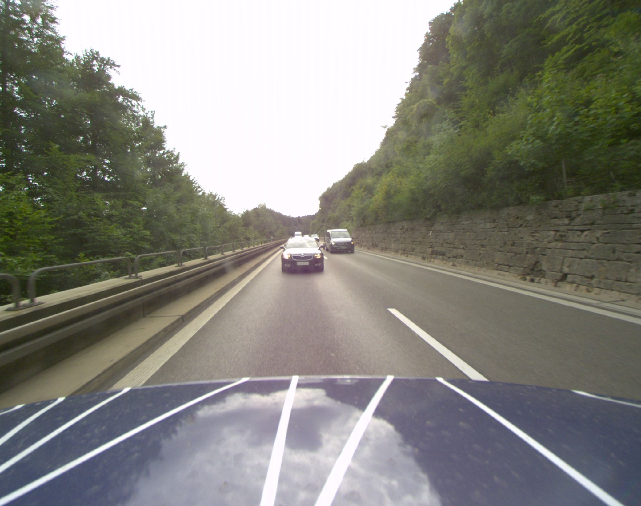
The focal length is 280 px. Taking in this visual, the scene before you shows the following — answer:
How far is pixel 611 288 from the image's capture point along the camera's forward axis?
643 cm

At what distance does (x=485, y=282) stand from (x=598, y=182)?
4240 mm

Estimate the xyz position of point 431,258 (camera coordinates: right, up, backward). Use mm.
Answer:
(5333, -222, -14276)

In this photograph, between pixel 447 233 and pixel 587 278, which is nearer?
pixel 587 278

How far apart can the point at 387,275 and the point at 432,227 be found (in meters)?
5.50

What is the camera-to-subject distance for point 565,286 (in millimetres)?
7441

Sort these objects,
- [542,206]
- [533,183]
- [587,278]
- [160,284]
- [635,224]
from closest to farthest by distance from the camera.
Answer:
[160,284] < [635,224] < [587,278] < [542,206] < [533,183]

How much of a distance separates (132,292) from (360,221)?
2887 centimetres

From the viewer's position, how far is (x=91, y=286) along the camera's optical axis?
10.1m

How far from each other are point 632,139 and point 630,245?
450 cm

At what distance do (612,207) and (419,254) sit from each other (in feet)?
29.6

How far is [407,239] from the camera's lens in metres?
17.7

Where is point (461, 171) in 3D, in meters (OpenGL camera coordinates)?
(5.58, 3.28, -11.60)

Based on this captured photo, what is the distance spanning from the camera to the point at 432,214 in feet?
49.3

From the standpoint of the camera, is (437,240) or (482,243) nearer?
(482,243)

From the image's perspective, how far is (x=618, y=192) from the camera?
736 cm

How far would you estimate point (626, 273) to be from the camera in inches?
246

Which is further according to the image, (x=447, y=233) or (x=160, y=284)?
(x=447, y=233)

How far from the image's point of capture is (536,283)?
8195 mm

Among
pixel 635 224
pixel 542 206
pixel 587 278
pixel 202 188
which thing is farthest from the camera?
pixel 202 188

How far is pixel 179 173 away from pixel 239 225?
1102cm

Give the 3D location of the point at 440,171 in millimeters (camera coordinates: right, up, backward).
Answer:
(4972, 3466, -12110)

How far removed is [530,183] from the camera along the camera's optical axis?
9.08 m
